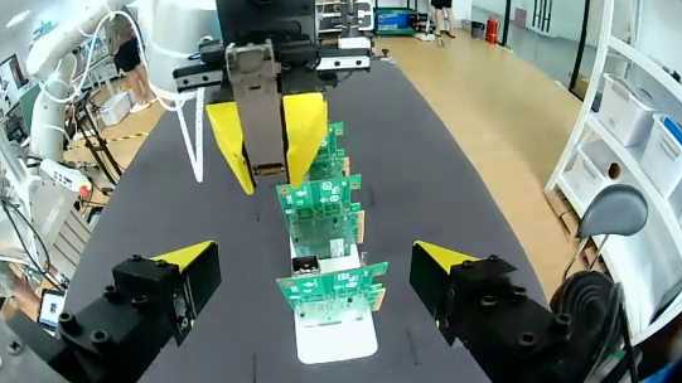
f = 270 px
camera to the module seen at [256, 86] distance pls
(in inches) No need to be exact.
3 in.
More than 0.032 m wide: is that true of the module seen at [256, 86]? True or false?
false
